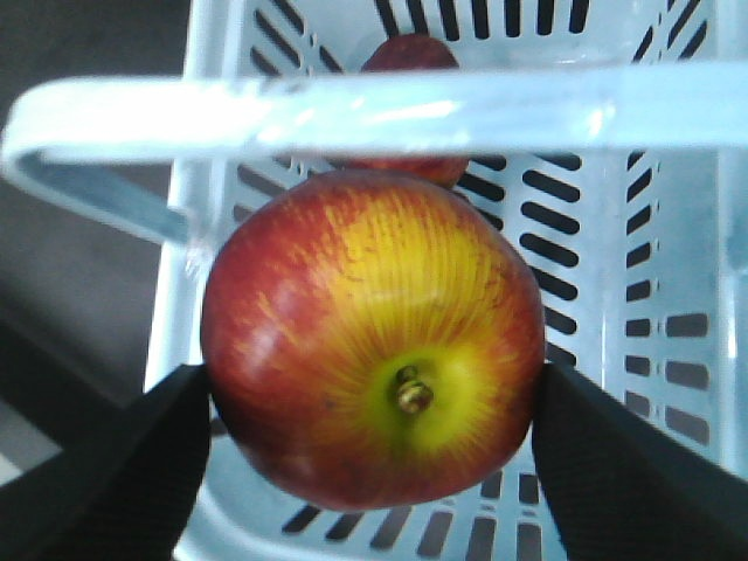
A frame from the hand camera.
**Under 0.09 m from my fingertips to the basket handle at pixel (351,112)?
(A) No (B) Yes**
(B) Yes

